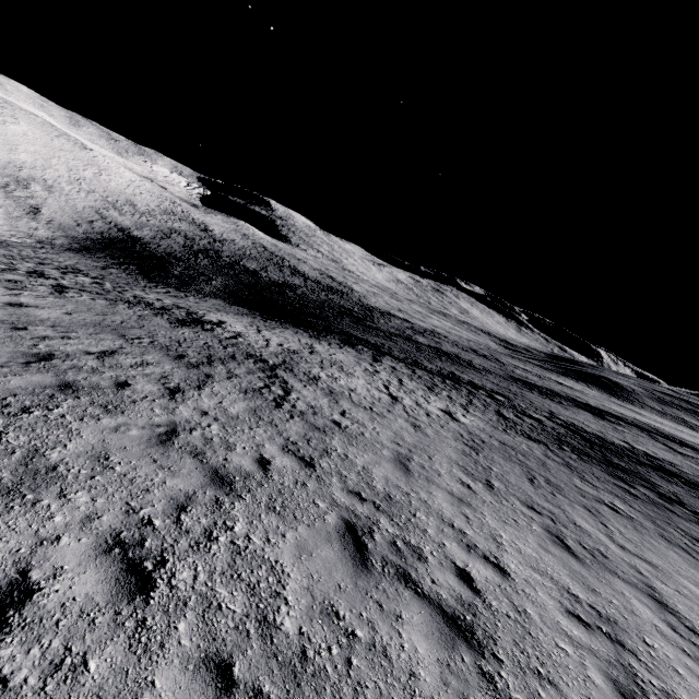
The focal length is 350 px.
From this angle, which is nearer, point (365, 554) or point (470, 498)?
point (365, 554)

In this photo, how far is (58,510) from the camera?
167 inches

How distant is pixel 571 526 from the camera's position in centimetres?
947

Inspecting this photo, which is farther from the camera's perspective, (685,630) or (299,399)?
(299,399)

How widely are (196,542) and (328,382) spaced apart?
452 inches

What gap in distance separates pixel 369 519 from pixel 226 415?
435cm

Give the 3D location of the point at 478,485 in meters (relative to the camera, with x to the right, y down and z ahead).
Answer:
(3.72, 3.91, 10.04)

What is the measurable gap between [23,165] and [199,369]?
89.4 meters

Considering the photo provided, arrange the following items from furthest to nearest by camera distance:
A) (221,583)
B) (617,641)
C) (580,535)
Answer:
1. (580,535)
2. (617,641)
3. (221,583)

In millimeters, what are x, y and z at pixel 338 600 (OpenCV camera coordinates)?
(-144, 3155, 4398)

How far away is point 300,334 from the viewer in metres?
32.3

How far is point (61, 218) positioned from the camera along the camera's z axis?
6222 centimetres

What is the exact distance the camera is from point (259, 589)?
415cm

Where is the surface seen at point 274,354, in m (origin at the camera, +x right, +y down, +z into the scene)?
(-3.95, 0.26, 18.45)

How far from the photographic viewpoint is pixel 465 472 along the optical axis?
1070 cm

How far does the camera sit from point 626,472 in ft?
56.6

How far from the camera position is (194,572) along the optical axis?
4062mm

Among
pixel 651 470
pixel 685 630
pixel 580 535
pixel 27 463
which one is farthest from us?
pixel 651 470

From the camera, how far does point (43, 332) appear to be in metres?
9.96

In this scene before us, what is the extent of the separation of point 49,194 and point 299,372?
262 ft

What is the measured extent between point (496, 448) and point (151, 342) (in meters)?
14.3

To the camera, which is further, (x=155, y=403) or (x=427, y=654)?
(x=155, y=403)

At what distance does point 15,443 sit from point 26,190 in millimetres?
84117
